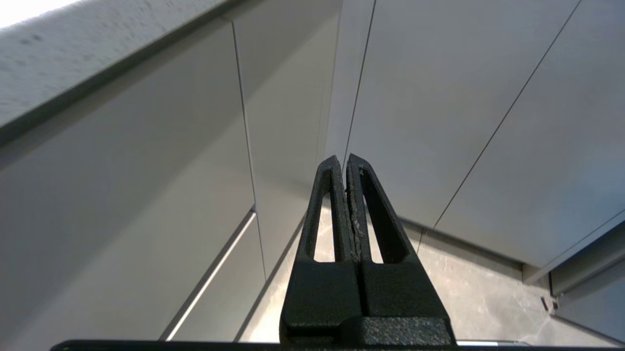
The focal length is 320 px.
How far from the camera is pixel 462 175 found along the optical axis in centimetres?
78.8

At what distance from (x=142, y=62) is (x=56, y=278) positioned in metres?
0.18

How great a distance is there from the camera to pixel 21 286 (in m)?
0.22

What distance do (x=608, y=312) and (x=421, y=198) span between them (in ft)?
1.79

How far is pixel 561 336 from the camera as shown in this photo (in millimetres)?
866

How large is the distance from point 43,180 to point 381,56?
0.61 metres

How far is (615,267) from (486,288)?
1.017ft

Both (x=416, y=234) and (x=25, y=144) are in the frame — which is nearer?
(x=25, y=144)

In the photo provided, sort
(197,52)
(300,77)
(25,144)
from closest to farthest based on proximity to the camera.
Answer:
(25,144) → (197,52) → (300,77)

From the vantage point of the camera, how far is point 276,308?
885mm

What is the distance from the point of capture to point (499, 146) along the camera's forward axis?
0.69 metres

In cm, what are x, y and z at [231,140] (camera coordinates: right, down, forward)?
(-10.7, -5.4, 42.6)

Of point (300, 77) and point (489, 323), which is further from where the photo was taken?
point (489, 323)

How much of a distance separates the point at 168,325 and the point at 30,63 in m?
0.39

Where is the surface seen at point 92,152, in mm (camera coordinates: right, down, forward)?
(-164, -21, 236)

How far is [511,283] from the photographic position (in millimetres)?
954

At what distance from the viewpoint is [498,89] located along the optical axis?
61.0cm

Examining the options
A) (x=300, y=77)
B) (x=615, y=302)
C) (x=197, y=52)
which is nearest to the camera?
(x=197, y=52)

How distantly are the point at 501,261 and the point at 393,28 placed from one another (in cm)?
80.9

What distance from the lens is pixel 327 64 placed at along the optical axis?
0.64m

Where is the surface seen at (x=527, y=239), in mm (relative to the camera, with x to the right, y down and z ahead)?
(594, 161, 855)

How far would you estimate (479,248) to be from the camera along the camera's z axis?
1024 millimetres
